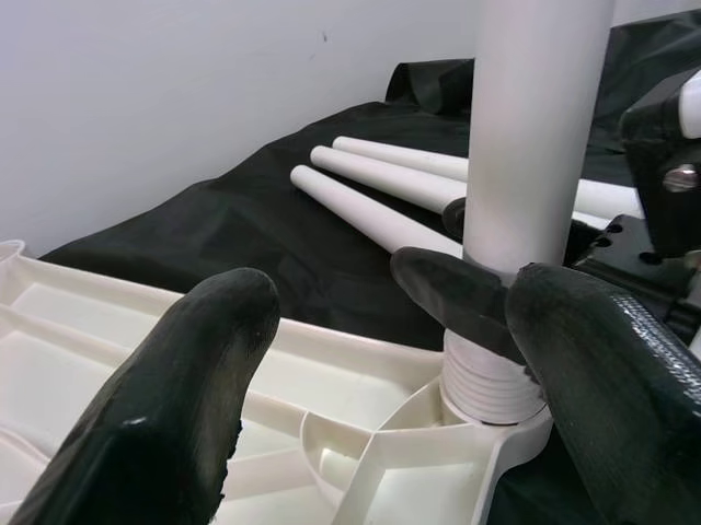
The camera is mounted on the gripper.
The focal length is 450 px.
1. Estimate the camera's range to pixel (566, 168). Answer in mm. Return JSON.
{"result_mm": 138}
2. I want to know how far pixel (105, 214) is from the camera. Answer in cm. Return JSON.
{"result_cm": 53.4}
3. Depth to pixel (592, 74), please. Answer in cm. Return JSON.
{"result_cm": 12.5}
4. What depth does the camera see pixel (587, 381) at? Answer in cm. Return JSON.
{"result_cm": 7.1}
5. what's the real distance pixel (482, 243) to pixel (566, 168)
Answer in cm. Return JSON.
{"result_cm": 3.6}
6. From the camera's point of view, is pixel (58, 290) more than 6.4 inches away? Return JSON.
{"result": true}
